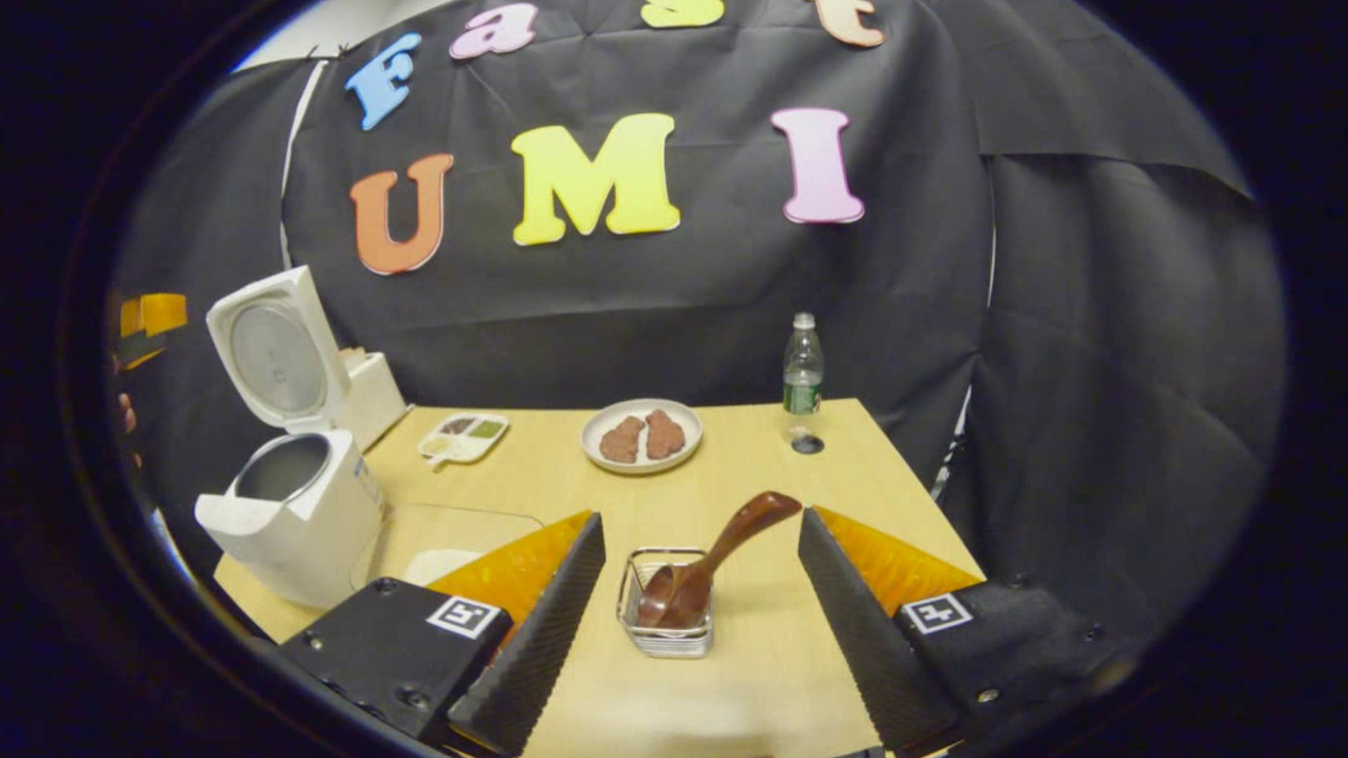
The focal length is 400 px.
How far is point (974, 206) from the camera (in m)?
0.704
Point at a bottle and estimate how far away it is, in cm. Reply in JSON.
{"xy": [805, 357], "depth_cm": 56.7}
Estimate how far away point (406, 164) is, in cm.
62.2
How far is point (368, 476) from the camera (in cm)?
39.0
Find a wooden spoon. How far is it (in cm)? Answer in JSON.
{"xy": [674, 599], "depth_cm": 25.4}
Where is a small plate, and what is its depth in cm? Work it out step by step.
Location: (629, 409)
Edge pixels: (581, 436), (701, 436)
Size in pixels = 701 - 581 = 120 px
Actual size ≈ 20.7 cm
Depth = focal length · actual size / size in pixels = 400 · 20.7 / 120 = 69.0 cm
